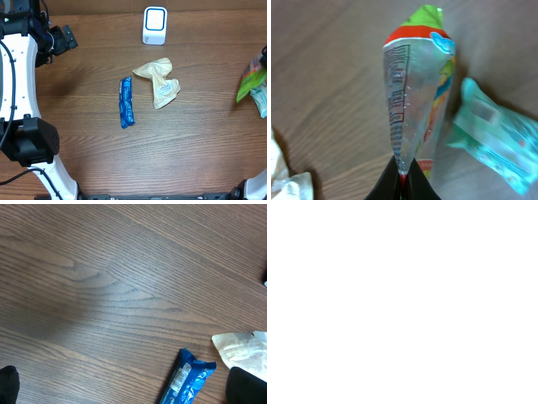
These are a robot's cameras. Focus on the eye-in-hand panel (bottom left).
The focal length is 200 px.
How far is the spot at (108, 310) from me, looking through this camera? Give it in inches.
about 11.8 in

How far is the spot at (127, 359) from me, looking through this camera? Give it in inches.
about 12.5 in

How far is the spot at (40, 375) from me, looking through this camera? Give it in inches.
about 11.2 in

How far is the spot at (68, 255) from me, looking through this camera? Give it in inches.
about 10.8 in

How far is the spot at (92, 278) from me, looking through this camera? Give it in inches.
about 11.3 in

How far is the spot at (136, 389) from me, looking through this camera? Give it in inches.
about 13.0 in

